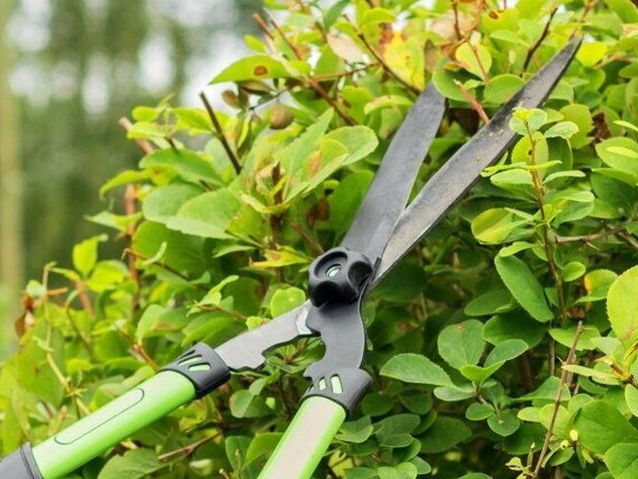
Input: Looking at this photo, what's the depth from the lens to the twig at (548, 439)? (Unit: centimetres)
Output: 116.9 cm
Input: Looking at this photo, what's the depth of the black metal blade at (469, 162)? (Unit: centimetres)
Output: 133.7 cm
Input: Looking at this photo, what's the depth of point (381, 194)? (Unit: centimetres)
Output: 136.5 cm
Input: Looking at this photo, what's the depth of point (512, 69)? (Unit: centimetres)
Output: 143.4 cm
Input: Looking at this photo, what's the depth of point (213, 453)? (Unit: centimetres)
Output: 143.2 cm
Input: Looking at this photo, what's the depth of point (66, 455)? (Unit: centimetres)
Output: 121.6 cm
